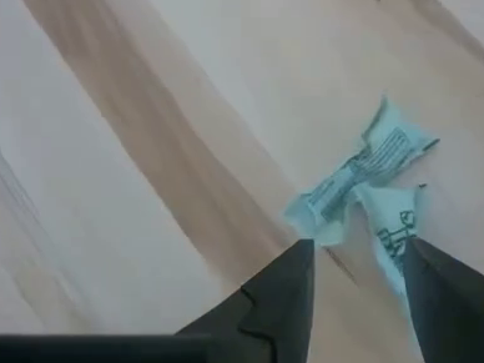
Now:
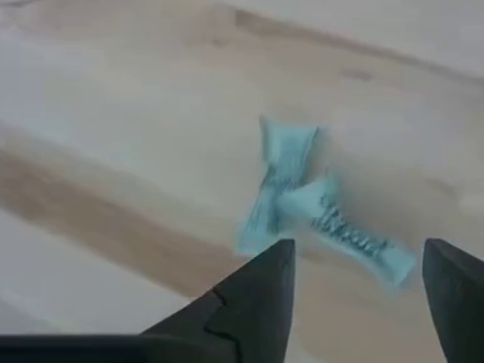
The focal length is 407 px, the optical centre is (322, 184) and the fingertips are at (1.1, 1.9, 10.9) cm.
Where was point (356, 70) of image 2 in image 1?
out of view
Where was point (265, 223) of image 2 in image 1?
[325, 203]
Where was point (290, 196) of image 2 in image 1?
[369, 191]
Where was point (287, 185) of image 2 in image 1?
[372, 177]
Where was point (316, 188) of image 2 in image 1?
[399, 199]
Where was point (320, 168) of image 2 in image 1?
[414, 180]
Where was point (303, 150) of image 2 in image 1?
[409, 153]
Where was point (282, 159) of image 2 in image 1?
[382, 148]
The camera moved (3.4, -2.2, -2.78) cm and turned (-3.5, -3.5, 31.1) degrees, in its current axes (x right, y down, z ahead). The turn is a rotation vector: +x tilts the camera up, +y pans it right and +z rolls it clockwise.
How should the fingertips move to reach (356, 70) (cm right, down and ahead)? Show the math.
In image 1: out of view, so can't triangulate
Depth by eye ≈ 17.0 cm
Right of the camera = (x - centre x) × depth / focal length = (356 - 322) × 17.0 / 407 = 1.4 cm
Down from the camera = (y - centre y) × depth / focal length = (70 - 184) × 17.0 / 407 = -4.8 cm
Offset = (right, down, depth) - fingertips = (1.4, -4.8, 17.0) - (1.1, 1.9, 10.9) = (0.3, -6.7, 6.1) cm
Between the fingers? no
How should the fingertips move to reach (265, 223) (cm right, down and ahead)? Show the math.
In image 1: (325, 203)
Lens distortion: small
With the camera's turn undone = (325, 203) rotated by (3.5, 3.5, -31.1) degrees = (352, 168)
Disparity in x = 352 - 265 = 87 px
Pixels from centre = 352 - 322 = 30 px
Depth = (focal length × move right - pixels from centre × move ahead) / disparity = (407 × 3.4 - 30 × (-2.78)) / 87 = (1383.8 - (-83.4)) / 87 = 1467.2 / 87 = 16.9 cm
Right of the camera = (x - centre x) × depth / focal length = (265 - 322) × 16.9 / 407 = -2.4 cm
Down from the camera = (y - centre y) × depth / focal length = (223 - 184) × 16.9 / 407 = 1.6 cm
Offset = (right, down, depth) - fingertips = (-2.4, 1.6, 16.9) - (1.1, 1.9, 10.9) = (-3.5, -0.3, 6.0) cm
Between the fingers? no
